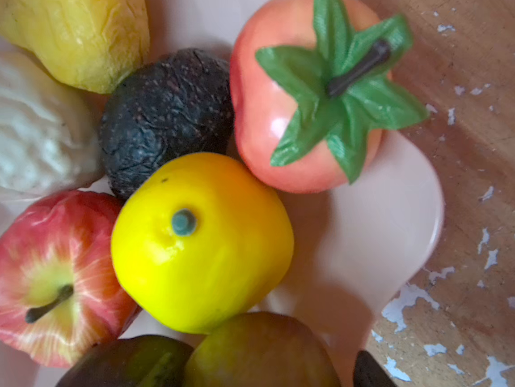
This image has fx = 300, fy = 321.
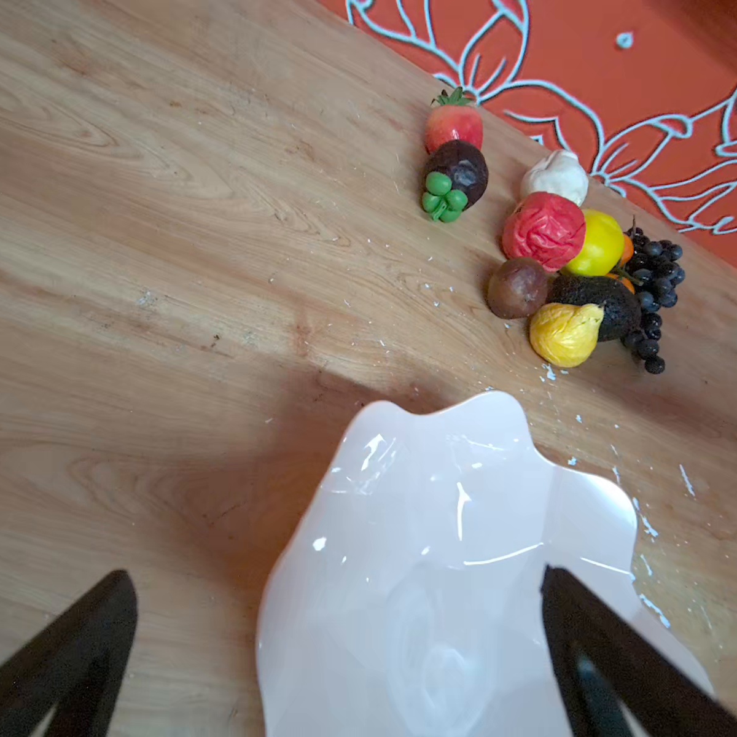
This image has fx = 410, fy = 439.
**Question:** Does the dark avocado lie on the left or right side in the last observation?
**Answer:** right

